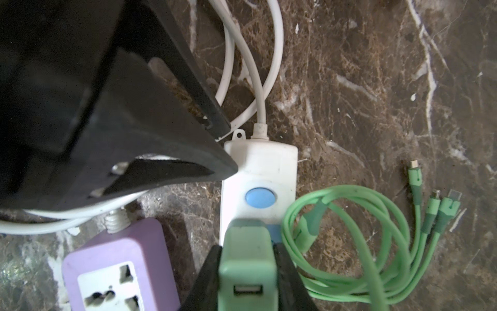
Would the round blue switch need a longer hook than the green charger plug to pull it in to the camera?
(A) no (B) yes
(B)

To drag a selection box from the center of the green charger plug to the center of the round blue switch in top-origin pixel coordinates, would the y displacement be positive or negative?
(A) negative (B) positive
(A)

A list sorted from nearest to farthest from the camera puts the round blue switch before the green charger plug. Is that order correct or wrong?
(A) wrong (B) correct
(A)

